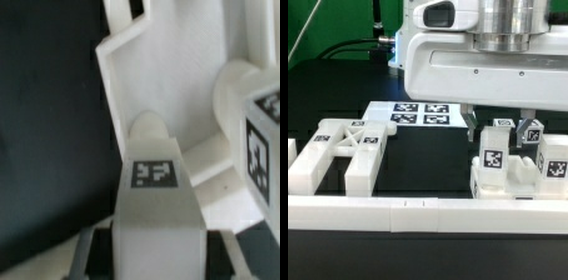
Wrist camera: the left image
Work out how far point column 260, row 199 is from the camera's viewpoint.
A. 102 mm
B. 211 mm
A. 102 mm
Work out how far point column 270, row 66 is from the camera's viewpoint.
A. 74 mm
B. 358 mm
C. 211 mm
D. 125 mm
D. 125 mm
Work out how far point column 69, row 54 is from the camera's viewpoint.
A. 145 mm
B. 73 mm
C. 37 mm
A. 145 mm
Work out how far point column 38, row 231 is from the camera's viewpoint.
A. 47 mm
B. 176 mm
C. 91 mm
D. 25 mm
B. 176 mm
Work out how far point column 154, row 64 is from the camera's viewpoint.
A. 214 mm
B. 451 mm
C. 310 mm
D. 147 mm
D. 147 mm
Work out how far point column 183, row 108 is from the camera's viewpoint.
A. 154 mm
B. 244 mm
A. 154 mm
